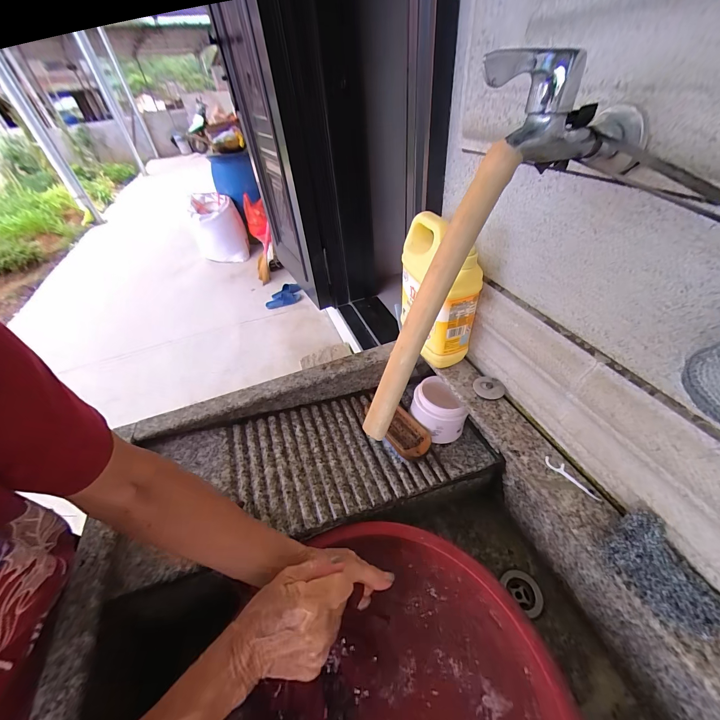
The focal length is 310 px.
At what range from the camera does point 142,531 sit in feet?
0.97

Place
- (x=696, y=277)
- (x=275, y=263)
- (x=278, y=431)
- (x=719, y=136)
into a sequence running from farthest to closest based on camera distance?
1. (x=275, y=263)
2. (x=278, y=431)
3. (x=696, y=277)
4. (x=719, y=136)

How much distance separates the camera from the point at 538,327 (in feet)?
1.26

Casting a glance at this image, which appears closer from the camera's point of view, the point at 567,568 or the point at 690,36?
the point at 690,36

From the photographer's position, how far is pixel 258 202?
2541mm

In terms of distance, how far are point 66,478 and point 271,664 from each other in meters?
0.23

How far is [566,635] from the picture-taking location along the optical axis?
0.43m

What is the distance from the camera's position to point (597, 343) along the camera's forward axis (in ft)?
1.07

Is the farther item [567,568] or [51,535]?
[567,568]

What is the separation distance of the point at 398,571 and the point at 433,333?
1.136 feet

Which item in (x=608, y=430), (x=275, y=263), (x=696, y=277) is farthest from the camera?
(x=275, y=263)

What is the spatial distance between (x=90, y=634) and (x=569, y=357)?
570 millimetres

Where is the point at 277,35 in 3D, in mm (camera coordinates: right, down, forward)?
(-246, -963, 923)

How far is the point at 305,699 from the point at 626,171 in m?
0.61

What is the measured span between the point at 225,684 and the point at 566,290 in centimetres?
47.9

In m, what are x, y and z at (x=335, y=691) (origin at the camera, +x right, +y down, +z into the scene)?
(-0.028, 0.381, 0.357)

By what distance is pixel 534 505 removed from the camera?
475 millimetres

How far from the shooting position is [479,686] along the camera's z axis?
0.34 m

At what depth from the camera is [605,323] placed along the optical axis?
0.31m

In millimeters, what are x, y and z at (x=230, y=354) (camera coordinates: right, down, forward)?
(-736, -32, 1763)

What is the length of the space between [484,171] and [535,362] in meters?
0.26

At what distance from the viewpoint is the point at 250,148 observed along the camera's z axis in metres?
1.66

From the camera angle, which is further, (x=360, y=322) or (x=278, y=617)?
(x=360, y=322)
